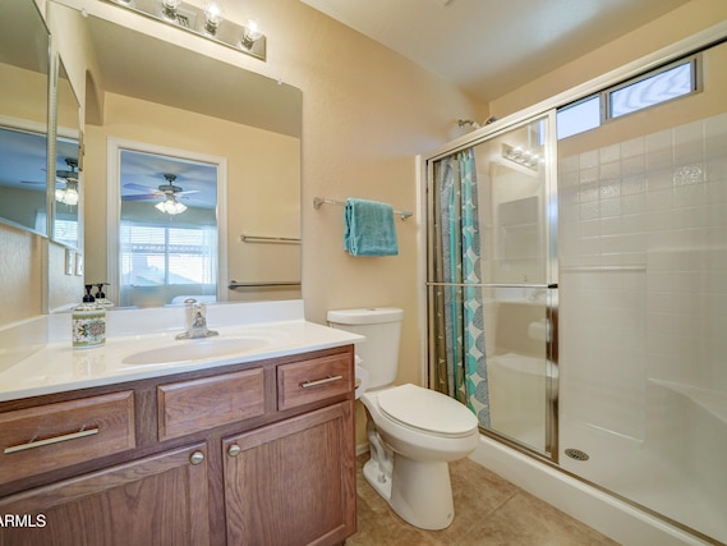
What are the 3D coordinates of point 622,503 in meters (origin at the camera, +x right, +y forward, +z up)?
(1.07, 1.20, -0.95)

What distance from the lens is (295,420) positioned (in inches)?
36.8

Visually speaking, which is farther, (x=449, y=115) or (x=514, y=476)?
(x=449, y=115)

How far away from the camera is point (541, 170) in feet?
5.11

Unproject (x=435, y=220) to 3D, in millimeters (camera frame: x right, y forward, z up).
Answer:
(497, 2015, 365)

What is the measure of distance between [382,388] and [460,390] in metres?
0.61

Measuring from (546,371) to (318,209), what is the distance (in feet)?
4.95

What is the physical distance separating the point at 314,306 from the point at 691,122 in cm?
221

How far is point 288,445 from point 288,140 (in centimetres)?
135

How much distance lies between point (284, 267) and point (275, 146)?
1.98ft

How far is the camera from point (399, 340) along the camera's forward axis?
66.0 inches

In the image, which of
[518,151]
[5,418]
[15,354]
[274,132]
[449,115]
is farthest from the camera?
[449,115]

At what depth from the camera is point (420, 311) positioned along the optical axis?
2.01m

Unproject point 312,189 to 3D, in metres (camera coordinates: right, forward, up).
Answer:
(-0.27, 1.54, 0.44)

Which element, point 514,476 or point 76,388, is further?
point 514,476

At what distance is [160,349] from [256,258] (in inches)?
21.4

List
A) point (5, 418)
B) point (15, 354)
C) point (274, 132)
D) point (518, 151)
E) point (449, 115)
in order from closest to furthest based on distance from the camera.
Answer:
1. point (5, 418)
2. point (15, 354)
3. point (274, 132)
4. point (518, 151)
5. point (449, 115)

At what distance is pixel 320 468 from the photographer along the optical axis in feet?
3.22

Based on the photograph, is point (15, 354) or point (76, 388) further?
point (15, 354)

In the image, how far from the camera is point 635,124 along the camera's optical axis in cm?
171

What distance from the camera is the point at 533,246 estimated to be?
1.66 metres

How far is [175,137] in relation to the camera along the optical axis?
1.20m

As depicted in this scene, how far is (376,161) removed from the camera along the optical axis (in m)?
1.80
